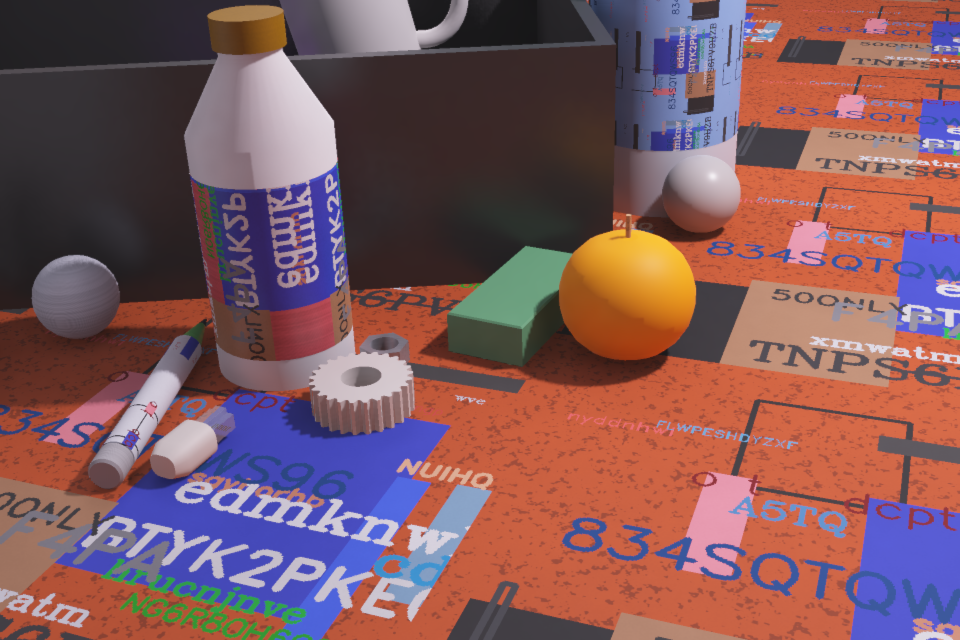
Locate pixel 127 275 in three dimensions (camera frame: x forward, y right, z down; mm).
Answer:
(588, -178, -22)

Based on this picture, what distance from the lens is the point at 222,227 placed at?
0.478 m

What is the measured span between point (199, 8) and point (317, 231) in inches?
15.65

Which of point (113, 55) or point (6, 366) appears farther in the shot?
point (113, 55)

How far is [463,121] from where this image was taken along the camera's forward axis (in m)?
0.562

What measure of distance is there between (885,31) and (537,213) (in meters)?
0.613

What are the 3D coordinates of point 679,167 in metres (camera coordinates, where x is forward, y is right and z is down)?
(0.635, 0.109, -0.083)

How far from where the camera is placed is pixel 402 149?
56.7cm

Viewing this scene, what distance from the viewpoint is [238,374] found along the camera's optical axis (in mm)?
511

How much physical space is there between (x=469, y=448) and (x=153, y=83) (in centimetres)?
23.5

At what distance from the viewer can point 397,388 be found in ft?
1.565

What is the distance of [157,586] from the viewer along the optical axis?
15.49 inches

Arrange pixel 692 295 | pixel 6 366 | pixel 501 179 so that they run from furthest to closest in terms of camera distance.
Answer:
1. pixel 501 179
2. pixel 6 366
3. pixel 692 295

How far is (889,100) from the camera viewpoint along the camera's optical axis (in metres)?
0.863

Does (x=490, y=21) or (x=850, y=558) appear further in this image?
(x=490, y=21)

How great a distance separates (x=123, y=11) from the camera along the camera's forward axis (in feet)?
2.669

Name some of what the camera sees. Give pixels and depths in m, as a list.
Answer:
- box [511, 309]: 0.527 m
